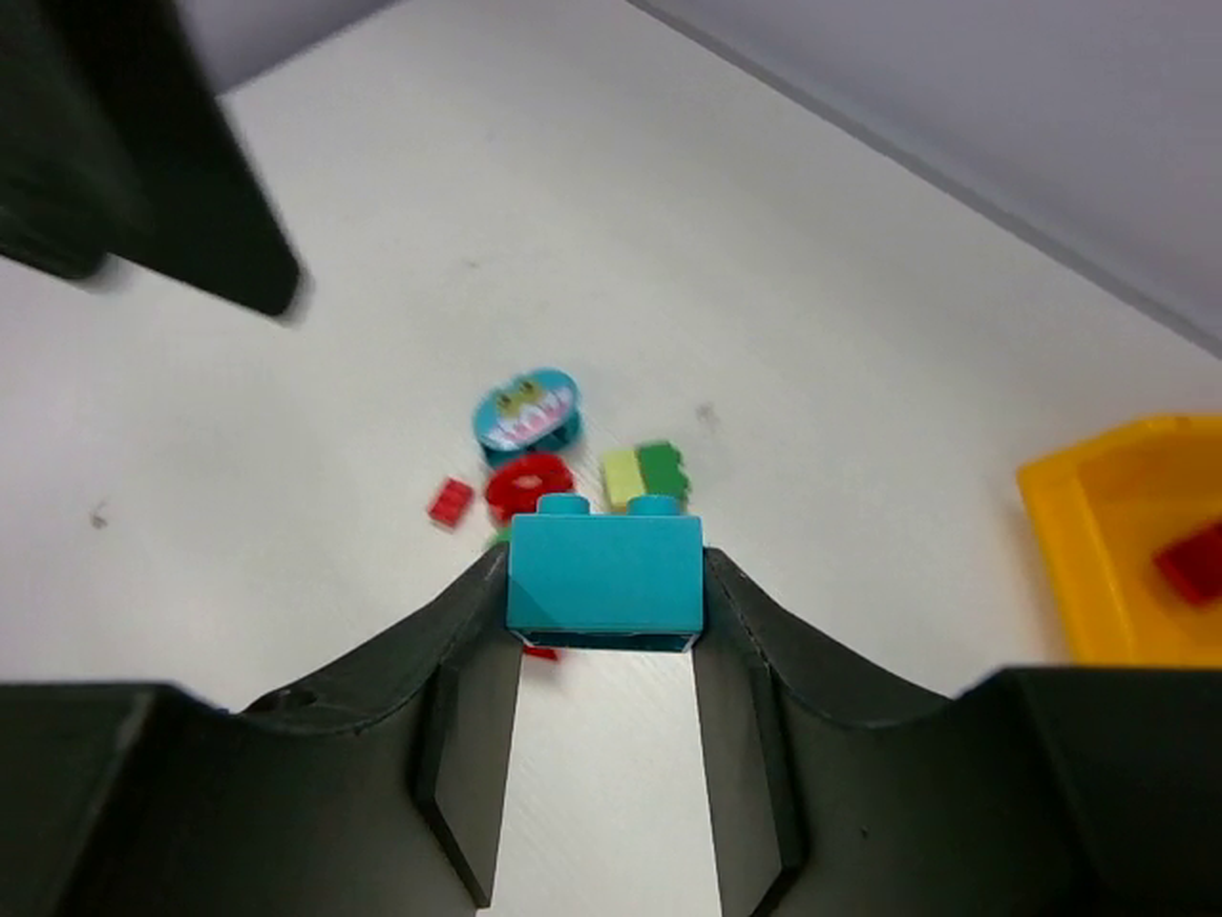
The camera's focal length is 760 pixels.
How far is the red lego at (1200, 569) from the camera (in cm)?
34.4
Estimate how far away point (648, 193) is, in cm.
53.5
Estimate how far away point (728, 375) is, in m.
0.46
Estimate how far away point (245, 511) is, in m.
0.43
